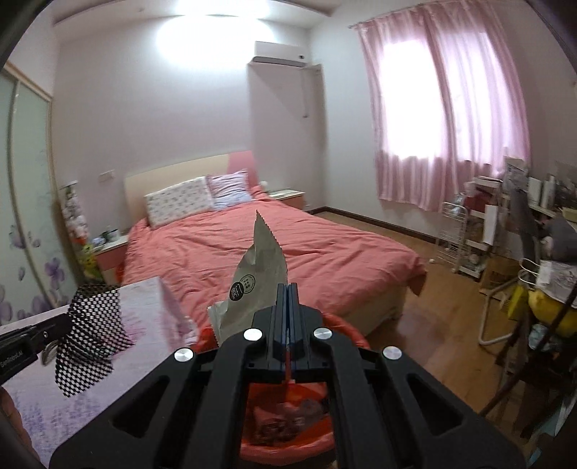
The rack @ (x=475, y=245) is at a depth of 125.0 cm.
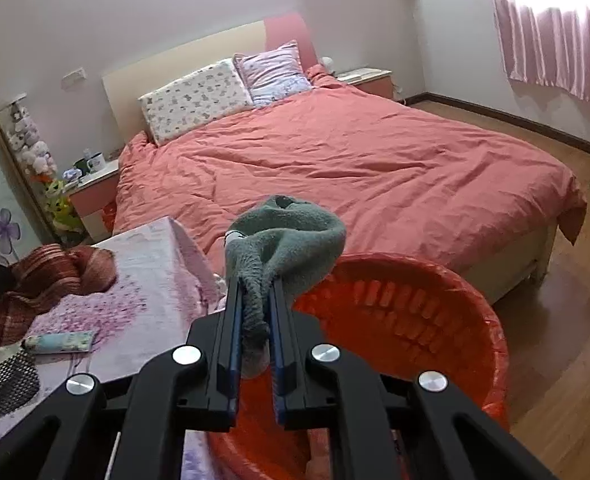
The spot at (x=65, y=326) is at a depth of 36.6 cm.
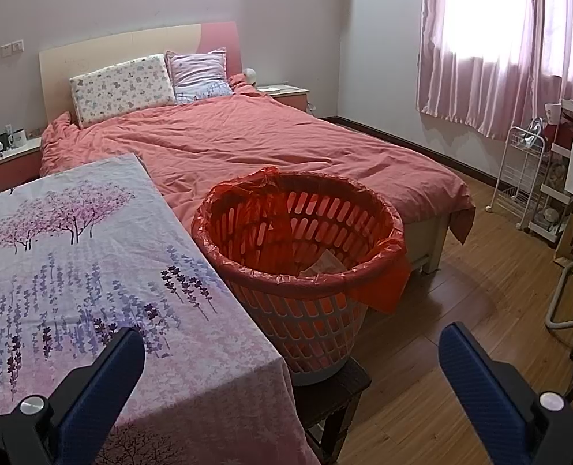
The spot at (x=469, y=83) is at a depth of 203.8 cm.
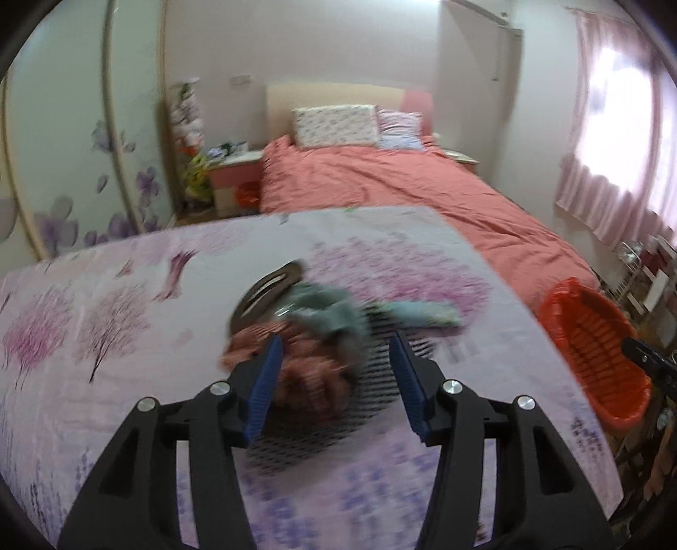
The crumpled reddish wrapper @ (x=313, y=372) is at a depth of 14.0 cm.
